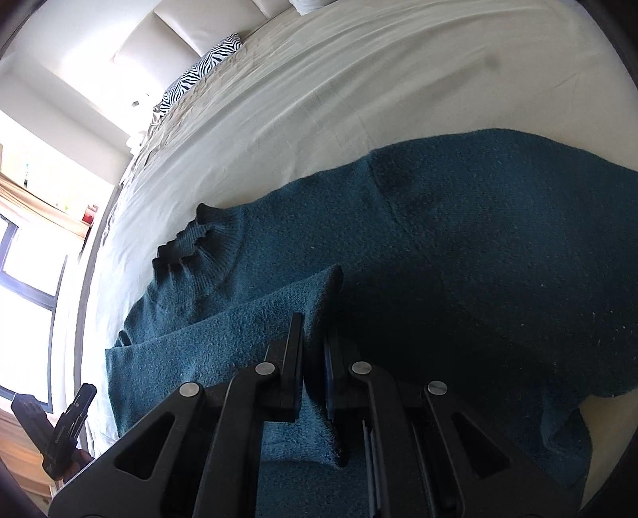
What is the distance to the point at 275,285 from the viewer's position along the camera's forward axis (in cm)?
17.8

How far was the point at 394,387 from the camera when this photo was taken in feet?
0.22

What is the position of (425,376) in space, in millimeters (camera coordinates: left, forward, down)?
(-56, 105, 59)

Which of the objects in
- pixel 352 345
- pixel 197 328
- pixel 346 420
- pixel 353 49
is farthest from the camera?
pixel 353 49

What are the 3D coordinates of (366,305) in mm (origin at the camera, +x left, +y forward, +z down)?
(-31, 137, 27)

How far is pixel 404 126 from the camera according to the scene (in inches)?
6.77

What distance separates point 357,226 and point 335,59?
0.29 m

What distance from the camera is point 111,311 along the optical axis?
15.50 inches

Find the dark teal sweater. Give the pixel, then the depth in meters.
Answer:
(458, 246), 0.121 meters

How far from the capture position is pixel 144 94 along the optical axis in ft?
4.28

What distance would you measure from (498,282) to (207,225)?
0.26 m

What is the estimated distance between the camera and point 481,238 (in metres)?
0.12

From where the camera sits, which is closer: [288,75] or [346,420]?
[346,420]

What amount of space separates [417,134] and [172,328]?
0.983 feet

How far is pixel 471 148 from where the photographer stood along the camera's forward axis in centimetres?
13.5

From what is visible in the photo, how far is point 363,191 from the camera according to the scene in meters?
0.16

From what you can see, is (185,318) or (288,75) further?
(288,75)

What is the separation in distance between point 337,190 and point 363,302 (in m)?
0.09
